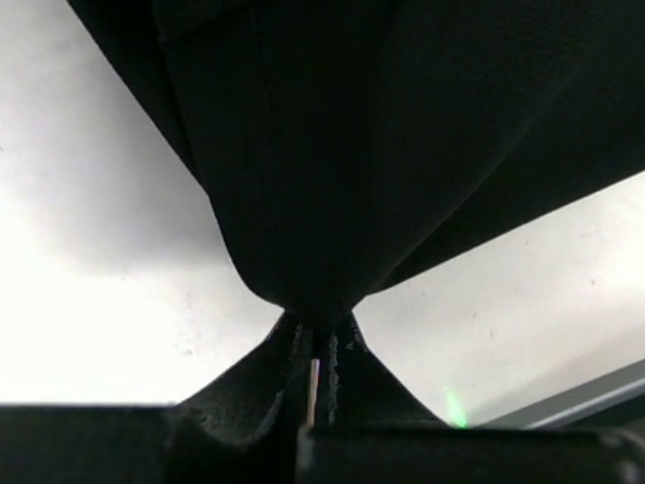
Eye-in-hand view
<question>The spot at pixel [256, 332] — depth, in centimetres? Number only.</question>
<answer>17.8</answer>
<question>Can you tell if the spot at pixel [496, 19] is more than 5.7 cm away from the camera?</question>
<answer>Yes</answer>
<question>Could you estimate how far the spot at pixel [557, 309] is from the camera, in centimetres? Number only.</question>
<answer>20.0</answer>
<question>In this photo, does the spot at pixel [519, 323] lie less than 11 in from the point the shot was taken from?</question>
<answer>Yes</answer>
